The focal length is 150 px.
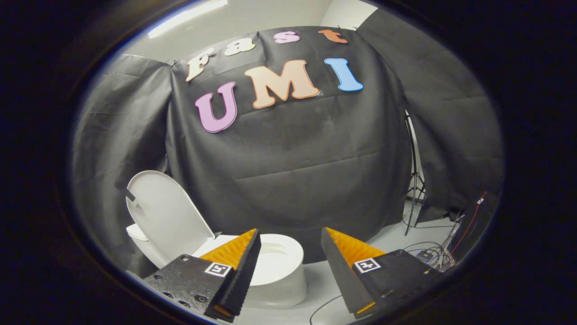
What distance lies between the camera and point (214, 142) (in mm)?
632

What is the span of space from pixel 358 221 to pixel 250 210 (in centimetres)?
53.4

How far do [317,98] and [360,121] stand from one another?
23.5 cm

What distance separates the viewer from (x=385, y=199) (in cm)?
63.0

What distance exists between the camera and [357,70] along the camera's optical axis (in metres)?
0.582

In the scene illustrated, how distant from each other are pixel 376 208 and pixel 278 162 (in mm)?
560

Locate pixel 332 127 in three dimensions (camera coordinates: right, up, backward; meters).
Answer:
(0.176, 0.192, -0.605)

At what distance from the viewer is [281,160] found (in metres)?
0.619

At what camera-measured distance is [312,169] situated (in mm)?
615

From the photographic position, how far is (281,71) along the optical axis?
60.0cm

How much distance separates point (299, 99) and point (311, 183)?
444mm

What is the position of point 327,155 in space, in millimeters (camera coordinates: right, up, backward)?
(147, 54, -610)

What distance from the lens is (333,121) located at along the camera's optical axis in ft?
1.981

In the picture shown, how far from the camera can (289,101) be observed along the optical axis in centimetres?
60.7

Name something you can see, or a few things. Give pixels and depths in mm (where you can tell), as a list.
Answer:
- creased booth wall cloth [292, 158]: 617 mm
- white ceramic toilet bowl [279, 270]
- glossy white oval toilet lid [164, 216]
- pale grey floor [392, 239]: 542 mm
